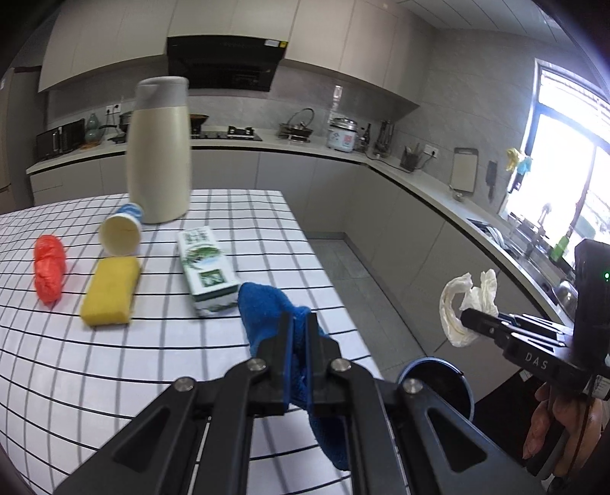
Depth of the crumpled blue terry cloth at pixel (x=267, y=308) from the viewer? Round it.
Estimated at 12 cm.
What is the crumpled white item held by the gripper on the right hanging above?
A dark round bin
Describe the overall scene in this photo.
This is a kitchen with grey cabinets, a long counter along the walls and a bright window on the right. In front is a table with a white and black checked covering, holding a tall cream-coloured container, a tipped paper cup, a yellow sponge, a small carton and a red item. A black gripper holds a blue cloth over the table, while another on the right holds something white and crumpled.
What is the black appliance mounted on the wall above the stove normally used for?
Drawing away cooking smoke and fumes
